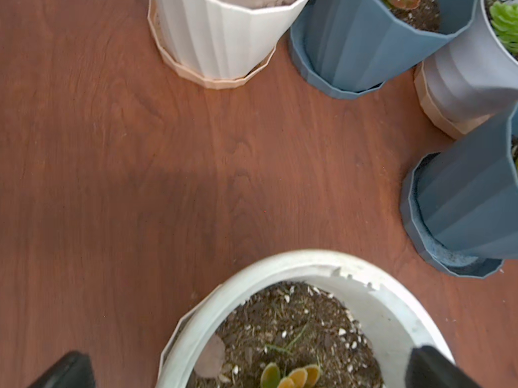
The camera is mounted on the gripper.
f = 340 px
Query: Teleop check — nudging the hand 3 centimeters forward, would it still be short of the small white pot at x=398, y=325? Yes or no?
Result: Yes
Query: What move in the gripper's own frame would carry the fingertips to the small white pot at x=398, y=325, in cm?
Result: Go 8.4 centimeters right, 7.4 centimeters down and 7.3 centimeters forward.
